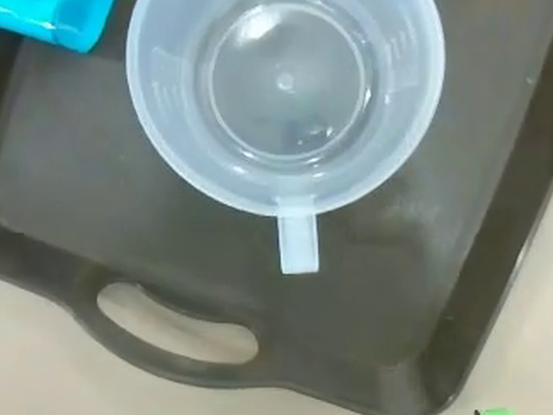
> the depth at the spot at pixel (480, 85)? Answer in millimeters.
About 292 millimeters.
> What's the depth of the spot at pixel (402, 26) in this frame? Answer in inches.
About 8.1 inches.
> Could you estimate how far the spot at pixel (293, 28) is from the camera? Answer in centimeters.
About 28.9 centimeters.
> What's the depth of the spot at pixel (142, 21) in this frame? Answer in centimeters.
About 17.9 centimeters.
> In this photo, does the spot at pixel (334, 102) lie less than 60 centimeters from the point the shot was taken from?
Yes.
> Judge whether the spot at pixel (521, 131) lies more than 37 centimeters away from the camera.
No.
